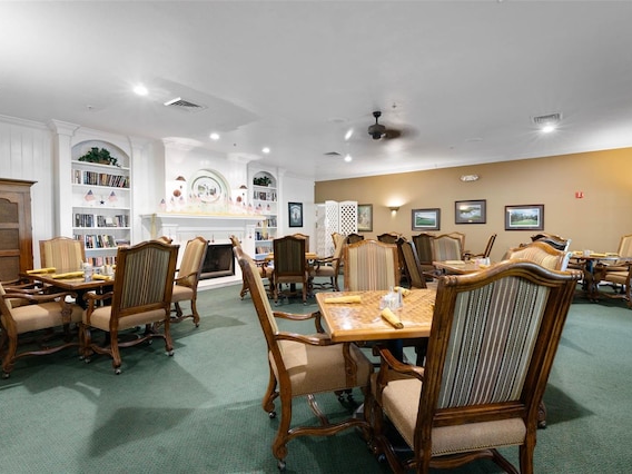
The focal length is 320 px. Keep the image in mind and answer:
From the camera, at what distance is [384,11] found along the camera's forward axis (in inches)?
92.8

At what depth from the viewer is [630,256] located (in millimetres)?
5377

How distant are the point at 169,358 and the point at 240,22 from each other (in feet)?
9.66

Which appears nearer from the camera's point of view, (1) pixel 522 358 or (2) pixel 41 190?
(1) pixel 522 358

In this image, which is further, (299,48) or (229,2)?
(299,48)

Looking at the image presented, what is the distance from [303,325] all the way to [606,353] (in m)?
3.14

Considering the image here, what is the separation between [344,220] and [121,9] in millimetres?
7285

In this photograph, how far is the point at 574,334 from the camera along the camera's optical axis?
3545mm

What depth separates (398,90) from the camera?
3.70 metres

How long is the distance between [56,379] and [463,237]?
6.35 meters

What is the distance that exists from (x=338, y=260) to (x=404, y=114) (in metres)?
2.54

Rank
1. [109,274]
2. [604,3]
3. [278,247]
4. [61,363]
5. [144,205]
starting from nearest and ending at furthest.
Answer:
[604,3], [61,363], [109,274], [278,247], [144,205]

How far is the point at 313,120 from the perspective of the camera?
4.84 m

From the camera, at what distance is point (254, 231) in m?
7.64

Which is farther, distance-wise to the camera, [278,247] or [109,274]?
[278,247]

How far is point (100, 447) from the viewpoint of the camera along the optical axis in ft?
6.15

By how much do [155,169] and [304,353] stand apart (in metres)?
5.61

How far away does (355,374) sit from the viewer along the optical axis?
1726 millimetres

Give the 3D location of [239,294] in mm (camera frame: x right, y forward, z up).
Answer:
(-1369, 5975, -1040)

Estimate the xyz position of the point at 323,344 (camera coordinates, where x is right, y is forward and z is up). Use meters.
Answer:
(0.04, 1.59, -0.53)

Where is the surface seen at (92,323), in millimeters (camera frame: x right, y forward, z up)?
(-1953, 2957, -758)

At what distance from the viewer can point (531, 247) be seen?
2834 mm

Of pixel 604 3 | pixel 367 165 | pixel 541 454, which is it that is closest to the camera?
pixel 541 454
